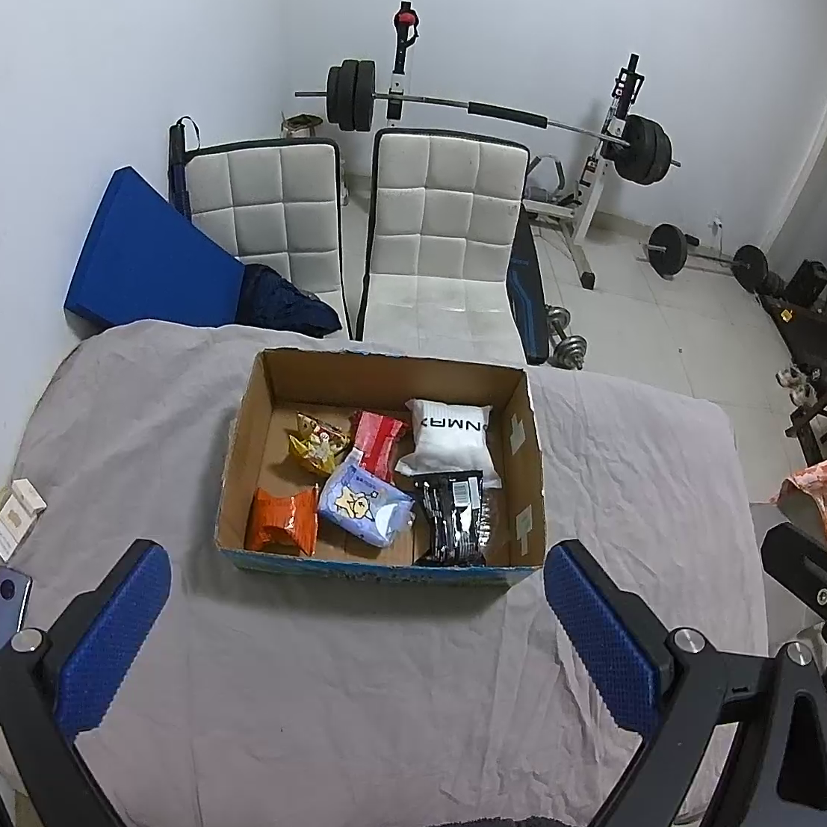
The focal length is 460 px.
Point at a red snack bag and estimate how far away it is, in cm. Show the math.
Pixel: (287, 520)
Edges: (250, 515), (317, 521)
Size in pixels = sqrt((317 - 250)**2 + (521 - 515)**2) = 67 px
Real size ~ 7.6 cm
Distance from the camera = focal length * real size / size in pixels = 460 * 7.6 / 67 = 52.2 cm
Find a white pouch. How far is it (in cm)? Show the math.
Pixel: (449, 432)
Edges: (449, 471), (460, 405)
Size in pixels = sqrt((460 - 449)**2 + (471 - 405)**2) = 67 px
Real size ~ 8.5 cm
Distance from the camera = focal length * real size / size in pixels = 460 * 8.5 / 67 = 58.4 cm
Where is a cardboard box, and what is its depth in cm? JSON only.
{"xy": [324, 385], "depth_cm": 60.5}
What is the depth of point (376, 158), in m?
0.998
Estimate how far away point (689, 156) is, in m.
1.705
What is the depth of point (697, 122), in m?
1.525
